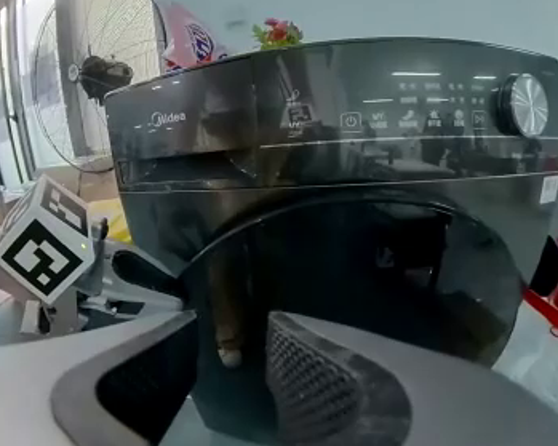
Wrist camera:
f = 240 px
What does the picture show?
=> A gripper's jaws point at the front of a dark, glossy Midea washing machine with a round door, with a fan and some flowers behind it.
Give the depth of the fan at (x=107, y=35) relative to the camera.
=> About 76.3 centimetres.
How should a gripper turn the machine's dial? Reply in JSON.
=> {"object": "round silver dial", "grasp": "pinch opposite sides of the rim", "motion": "rotate gently about its centre", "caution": "avoid pressing the nearby touch controls"}
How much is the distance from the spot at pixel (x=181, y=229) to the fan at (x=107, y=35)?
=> About 121.5 centimetres.
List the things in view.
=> A dark washing machine, a fan, red flowers with green leaves, a pink bag-like package, a cube with black-and-white markers, and gripper jaws.
